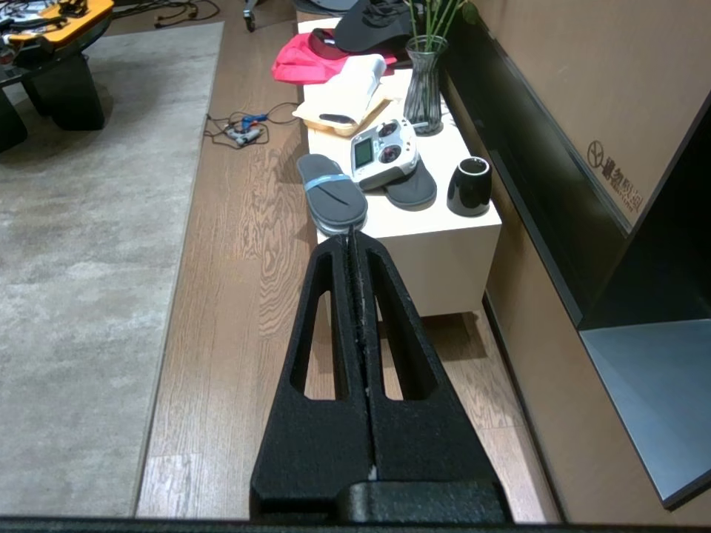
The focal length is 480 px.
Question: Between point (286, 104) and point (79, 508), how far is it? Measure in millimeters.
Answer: The real-world distance between point (79, 508) and point (286, 104) is approximately 1713 mm.

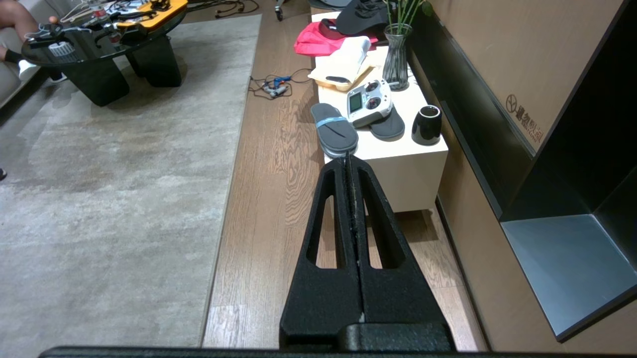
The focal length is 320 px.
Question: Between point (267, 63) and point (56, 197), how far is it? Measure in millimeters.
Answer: The real-world distance between point (56, 197) and point (267, 63) is approximately 1459 mm.

